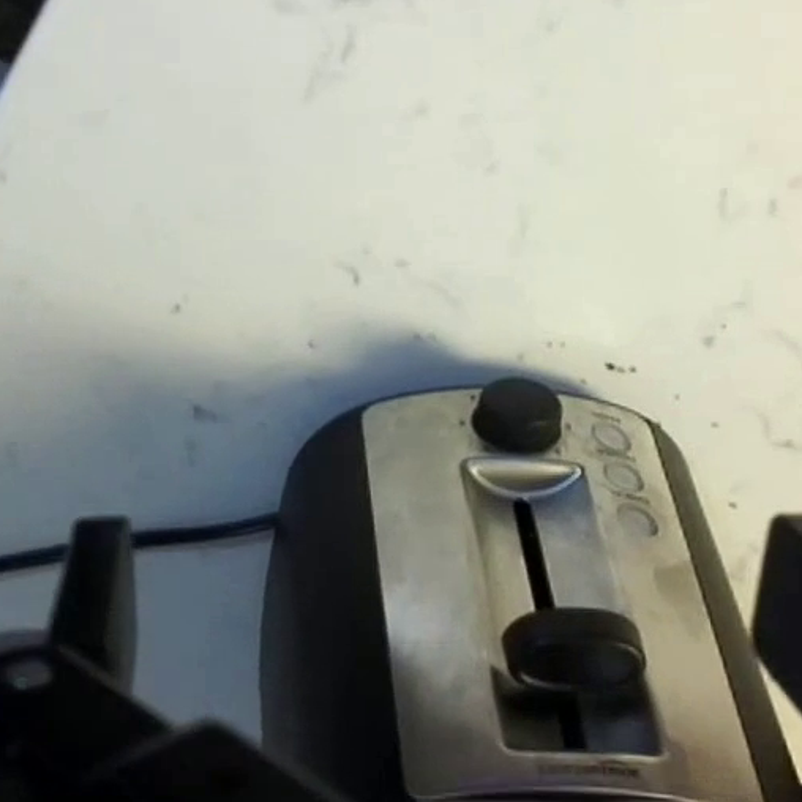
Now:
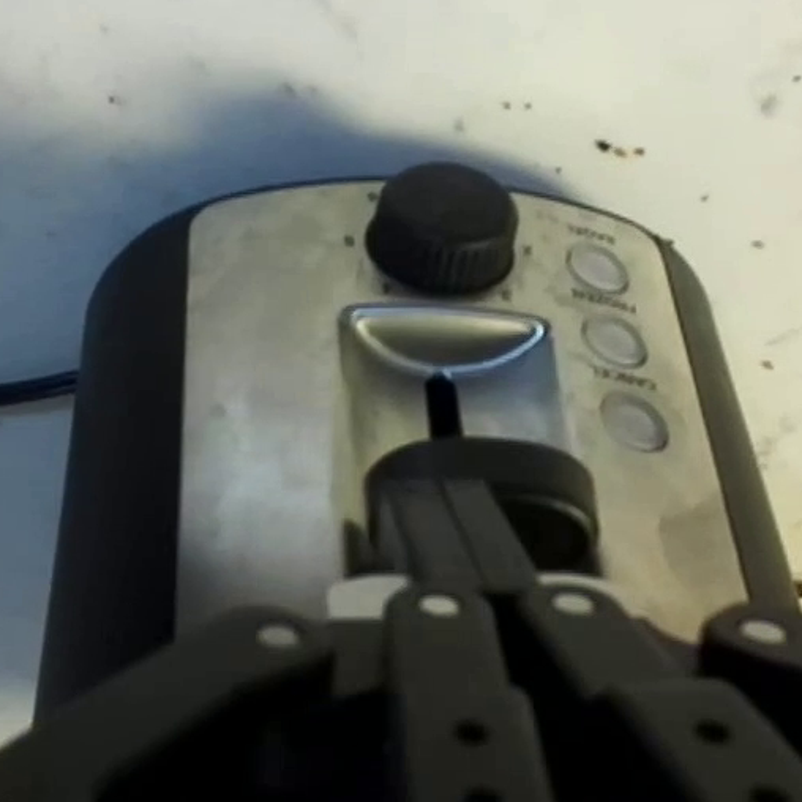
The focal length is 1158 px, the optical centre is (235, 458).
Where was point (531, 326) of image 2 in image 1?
[573, 468]
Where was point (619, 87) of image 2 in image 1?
[617, 332]
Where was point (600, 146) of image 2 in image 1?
[608, 366]
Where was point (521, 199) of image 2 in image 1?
[563, 397]
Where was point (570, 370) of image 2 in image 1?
[598, 492]
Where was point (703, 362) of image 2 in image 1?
[680, 493]
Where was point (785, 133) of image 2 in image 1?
[721, 357]
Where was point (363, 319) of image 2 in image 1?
[474, 466]
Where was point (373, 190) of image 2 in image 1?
[473, 393]
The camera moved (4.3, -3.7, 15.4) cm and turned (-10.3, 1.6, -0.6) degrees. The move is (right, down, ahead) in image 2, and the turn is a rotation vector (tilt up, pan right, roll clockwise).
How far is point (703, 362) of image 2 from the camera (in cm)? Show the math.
Match in image 1: (680, 493)
Lens distortion: small
Without the rotation = (680, 493) rotated by (10.3, -1.6, 0.6) degrees = (648, 289)
Shift in y = 289 - 362 = -73 px
Pixels from centre = 289 - 458 = -169 px
Depth = (focal length · move down - pixels from centre · move ahead) / shift = (1158 · (-3.7) - (-169) · 15.4) / (-73) = (-4284.6 - (-2602.6)) / (-73) = -1682 / (-73) = 23.0 cm
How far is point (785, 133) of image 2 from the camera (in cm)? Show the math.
Match in image 1: (721, 357)
Lens distortion: small
Without the rotation = (721, 357) rotated by (10.3, -1.6, 0.6) degrees = (700, 149)
Shift in x = 700 - 785 = -85 px
Pixels from centre = 700 - 235 = 465 px
Depth = (focal length · move right - pixels from centre · move ahead) / shift = (1158 · 4.3 - 465 · 15.4) / (-85) = (4979.4 - 7161) / (-85) = -2181.6 / (-85) = 25.7 cm
